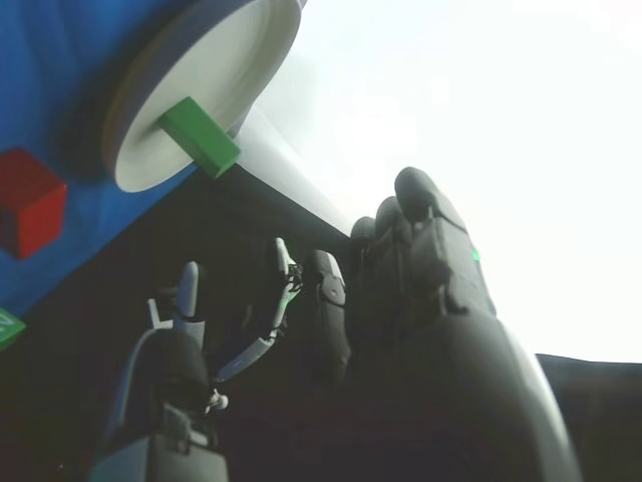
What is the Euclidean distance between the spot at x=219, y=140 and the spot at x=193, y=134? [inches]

Straight line: 0.8 inches.

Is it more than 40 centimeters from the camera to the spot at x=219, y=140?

nope

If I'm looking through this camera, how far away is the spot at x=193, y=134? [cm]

Somewhere near 27.3 centimeters.

